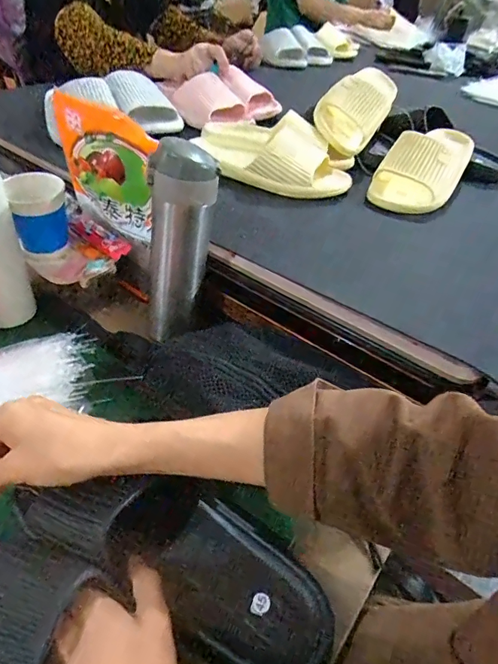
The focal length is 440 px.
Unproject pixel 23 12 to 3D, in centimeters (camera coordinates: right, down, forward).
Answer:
(-59.3, -84.0, 116.1)

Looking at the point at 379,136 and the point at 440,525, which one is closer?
the point at 440,525

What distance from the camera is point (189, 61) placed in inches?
33.05

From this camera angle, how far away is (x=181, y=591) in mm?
326

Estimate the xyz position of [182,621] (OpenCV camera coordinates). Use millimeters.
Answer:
(-47, 204, 311)

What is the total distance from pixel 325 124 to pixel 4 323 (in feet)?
1.82

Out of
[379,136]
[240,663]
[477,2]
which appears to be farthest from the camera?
[477,2]

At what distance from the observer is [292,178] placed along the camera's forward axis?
0.62 metres

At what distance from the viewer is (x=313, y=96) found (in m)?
1.22

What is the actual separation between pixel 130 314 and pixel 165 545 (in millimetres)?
345

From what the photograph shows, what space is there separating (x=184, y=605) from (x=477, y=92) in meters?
1.35

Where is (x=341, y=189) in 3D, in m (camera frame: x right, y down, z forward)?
(0.132, -0.203, 0.629)

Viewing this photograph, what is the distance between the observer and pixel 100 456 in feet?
0.99

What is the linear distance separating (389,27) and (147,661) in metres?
1.75

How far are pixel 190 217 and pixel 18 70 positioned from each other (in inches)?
46.89

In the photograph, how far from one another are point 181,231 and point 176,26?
1120mm

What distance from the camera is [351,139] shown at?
70.7 centimetres

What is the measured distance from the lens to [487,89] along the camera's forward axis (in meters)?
1.16

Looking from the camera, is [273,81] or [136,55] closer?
[136,55]

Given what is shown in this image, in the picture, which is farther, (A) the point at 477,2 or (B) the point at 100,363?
(A) the point at 477,2

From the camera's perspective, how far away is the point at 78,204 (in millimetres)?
606

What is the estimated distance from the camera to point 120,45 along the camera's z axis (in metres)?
0.88

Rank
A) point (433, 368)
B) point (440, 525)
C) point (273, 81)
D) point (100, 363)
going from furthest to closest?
point (273, 81), point (100, 363), point (433, 368), point (440, 525)
